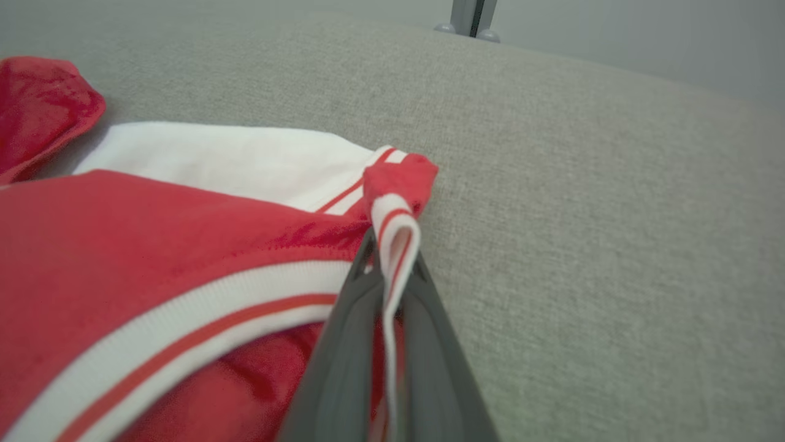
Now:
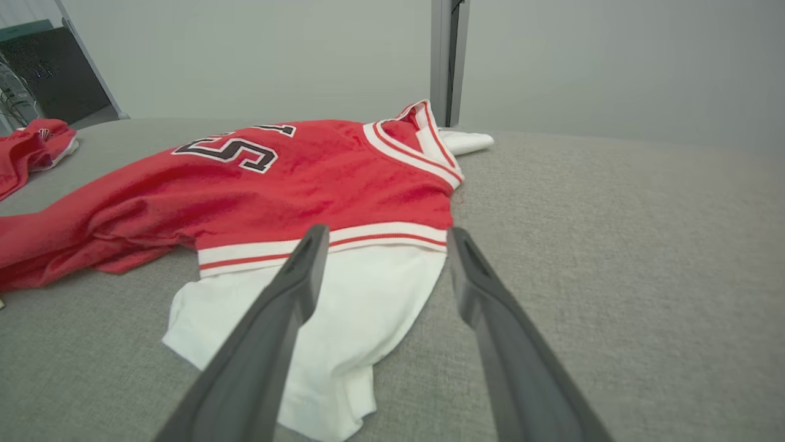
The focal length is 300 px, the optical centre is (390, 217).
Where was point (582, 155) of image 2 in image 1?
[699, 129]
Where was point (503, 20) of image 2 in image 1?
out of view
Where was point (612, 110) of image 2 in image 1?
[704, 37]
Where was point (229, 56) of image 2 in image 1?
out of view
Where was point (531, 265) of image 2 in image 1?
[623, 417]
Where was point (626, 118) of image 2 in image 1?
[718, 53]
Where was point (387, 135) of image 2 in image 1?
moved
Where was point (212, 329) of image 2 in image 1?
out of view
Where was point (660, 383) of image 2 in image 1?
out of view
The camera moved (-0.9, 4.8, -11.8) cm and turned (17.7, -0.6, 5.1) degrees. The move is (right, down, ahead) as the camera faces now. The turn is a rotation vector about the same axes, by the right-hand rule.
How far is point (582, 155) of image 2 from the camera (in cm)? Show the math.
Same point in image 1: (699, 129)
Lens distortion: too large to triangulate
Depth ≈ 29.5 cm
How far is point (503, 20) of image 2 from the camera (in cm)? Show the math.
Same point in image 1: out of view, so can't triangulate
Depth ≈ 50.6 cm
